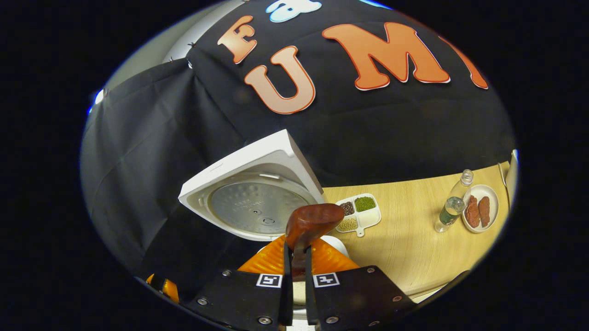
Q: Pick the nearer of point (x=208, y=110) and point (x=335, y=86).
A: point (x=335, y=86)
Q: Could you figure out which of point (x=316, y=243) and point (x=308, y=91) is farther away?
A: point (x=308, y=91)
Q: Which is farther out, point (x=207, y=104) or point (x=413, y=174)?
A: point (x=207, y=104)
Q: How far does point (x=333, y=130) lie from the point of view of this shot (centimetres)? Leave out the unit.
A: 53.7
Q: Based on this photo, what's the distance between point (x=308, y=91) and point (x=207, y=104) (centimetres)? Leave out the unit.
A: 57.7
